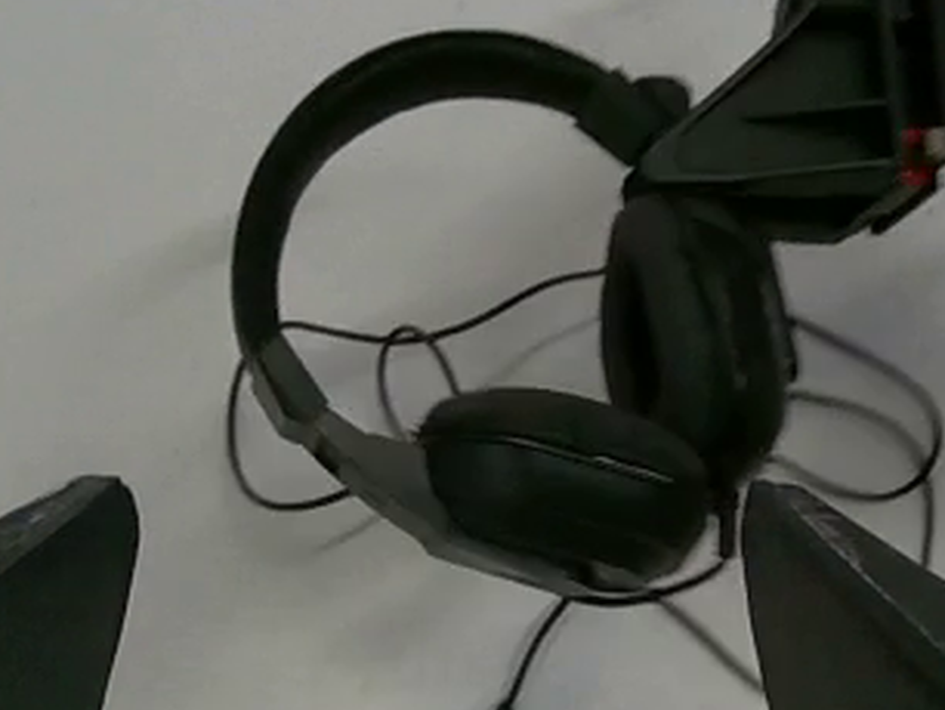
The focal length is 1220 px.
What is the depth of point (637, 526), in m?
0.333
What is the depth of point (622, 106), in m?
0.392
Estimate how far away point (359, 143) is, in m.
0.579
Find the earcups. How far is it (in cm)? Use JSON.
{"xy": [563, 476], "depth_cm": 32.7}
